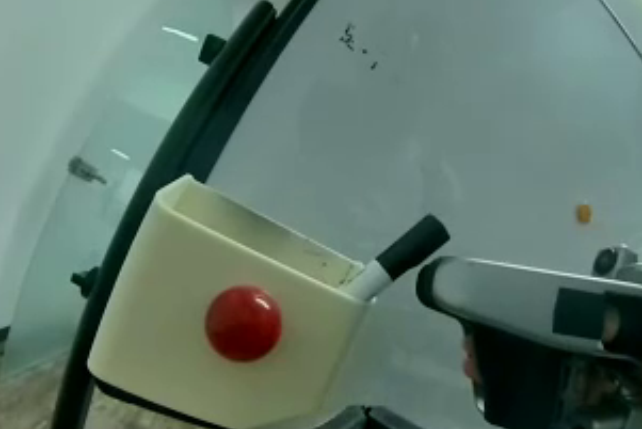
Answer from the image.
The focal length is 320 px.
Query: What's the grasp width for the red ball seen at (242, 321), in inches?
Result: About 1.2 in
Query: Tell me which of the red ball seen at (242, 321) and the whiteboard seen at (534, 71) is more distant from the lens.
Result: The whiteboard
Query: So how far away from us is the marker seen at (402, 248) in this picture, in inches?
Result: About 6.7 in
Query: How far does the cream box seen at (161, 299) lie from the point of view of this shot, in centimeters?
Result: About 12.3 cm
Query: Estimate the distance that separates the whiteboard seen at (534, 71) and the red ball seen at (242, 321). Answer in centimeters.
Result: About 47.6 cm
